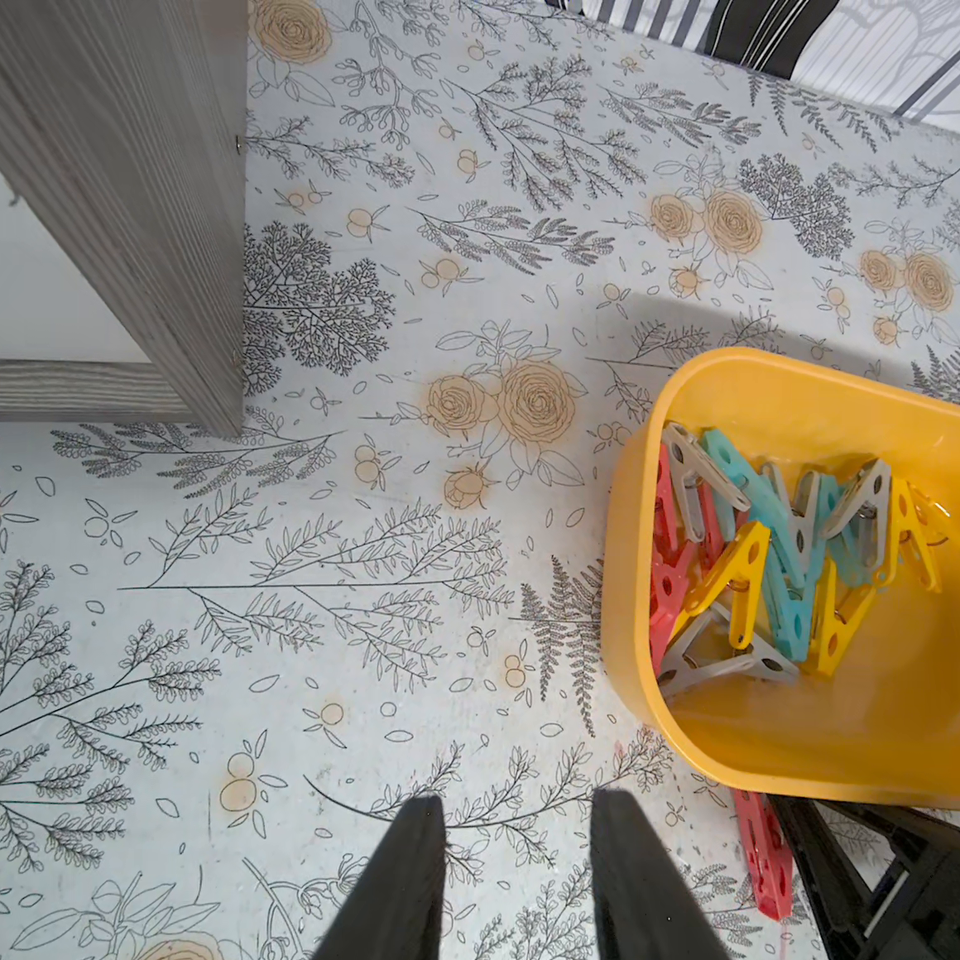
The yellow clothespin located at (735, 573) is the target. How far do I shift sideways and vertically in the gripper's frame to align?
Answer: right by 10.6 cm / down by 5.9 cm
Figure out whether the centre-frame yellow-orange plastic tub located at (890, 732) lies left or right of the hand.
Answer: right
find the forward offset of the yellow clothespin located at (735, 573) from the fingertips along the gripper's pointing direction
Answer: 15.3 cm
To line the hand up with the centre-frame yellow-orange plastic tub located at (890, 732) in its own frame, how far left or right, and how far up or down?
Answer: right by 19.6 cm / down by 14.1 cm
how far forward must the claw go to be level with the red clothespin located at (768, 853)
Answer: 9.1 cm
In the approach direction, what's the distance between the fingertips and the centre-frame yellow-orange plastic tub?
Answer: 14.0 cm
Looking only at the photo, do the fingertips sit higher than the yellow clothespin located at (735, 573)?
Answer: no
